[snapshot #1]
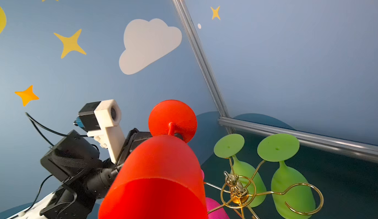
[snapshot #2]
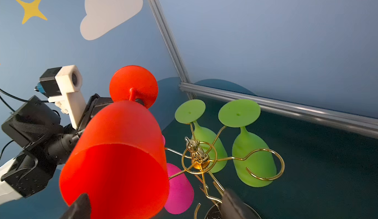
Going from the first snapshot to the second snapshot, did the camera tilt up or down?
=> Down
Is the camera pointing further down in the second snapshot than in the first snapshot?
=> Yes
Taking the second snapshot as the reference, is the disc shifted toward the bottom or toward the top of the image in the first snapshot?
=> Toward the bottom
